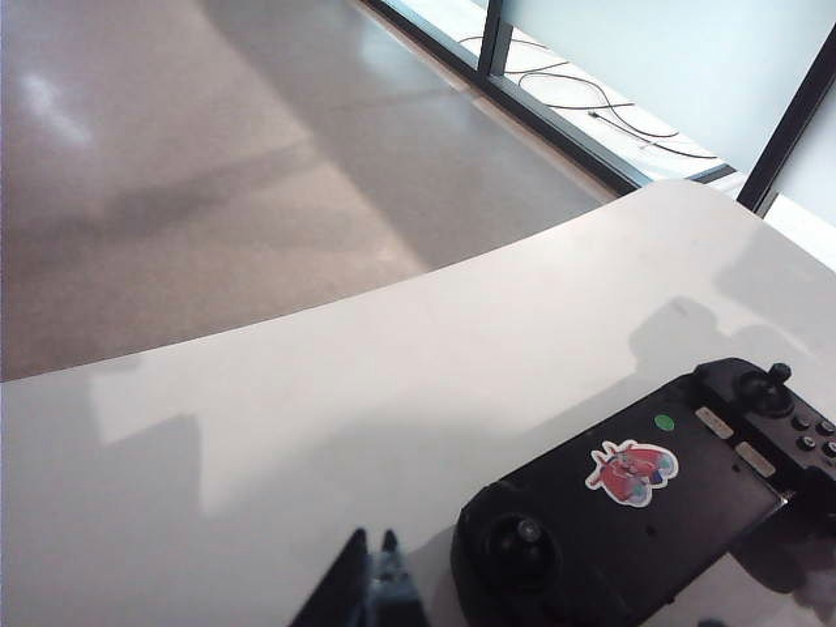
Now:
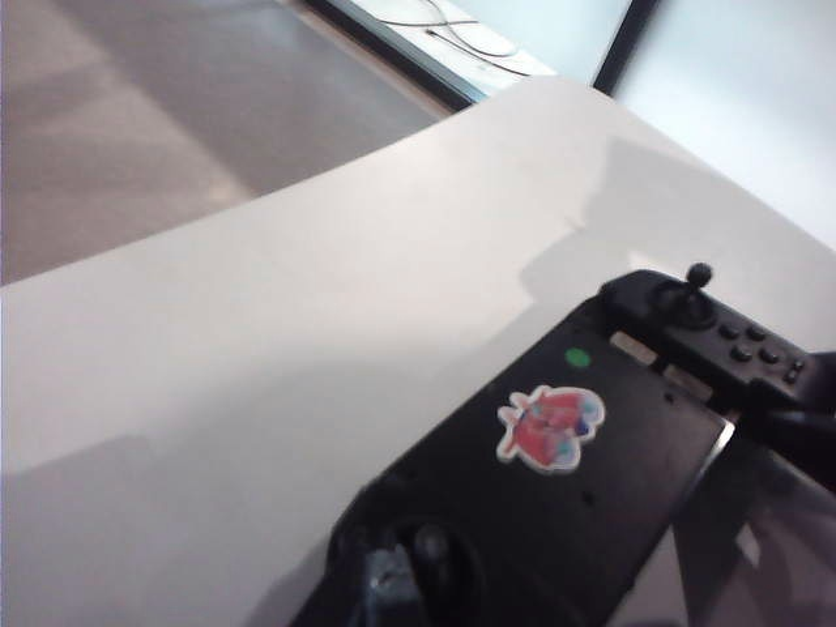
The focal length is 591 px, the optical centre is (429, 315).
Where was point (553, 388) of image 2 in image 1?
[638, 443]
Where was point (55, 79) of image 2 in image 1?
[271, 154]
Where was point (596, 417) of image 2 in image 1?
[670, 472]
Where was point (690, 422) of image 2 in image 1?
[749, 491]
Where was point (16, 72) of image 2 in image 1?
[242, 147]
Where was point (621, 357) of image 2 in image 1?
[701, 428]
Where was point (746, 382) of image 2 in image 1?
[804, 467]
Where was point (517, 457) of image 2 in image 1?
[601, 490]
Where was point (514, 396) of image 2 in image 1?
[605, 444]
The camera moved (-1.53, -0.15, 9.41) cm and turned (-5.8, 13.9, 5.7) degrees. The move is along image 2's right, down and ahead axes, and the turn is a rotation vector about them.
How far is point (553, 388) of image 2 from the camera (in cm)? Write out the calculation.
In image 1: (638, 443)
Lens distortion: small
Corrected for the turn = (638, 443) rotated by (5.8, -13.9, -5.7) degrees = (493, 363)
Parallax in x = 493 - 553 = -60 px
Pixels from centre = 493 - 429 = 64 px
Depth = (focal length * move right - pixels from centre * move ahead) / parallax = (591 * (-1.53) - 64 * 9.41) / (-60) = (-904.23 - 602.24) / (-60) = -1506.47 / (-60) = 25.1 cm
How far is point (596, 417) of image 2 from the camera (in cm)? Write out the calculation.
In image 1: (670, 472)
Lens distortion: small
Corrected for the turn = (670, 472) rotated by (5.8, -13.9, -5.7) degrees = (522, 385)
Parallax in x = 522 - 596 = -74 px
Pixels from centre = 522 - 429 = 93 px
Depth = (focal length * move right - pixels from centre * move ahead) / parallax = (591 * (-1.53) - 93 * 9.41) / (-74) = (-904.23 - 875.13) / (-74) = -1779.36 / (-74) = 24.0 cm
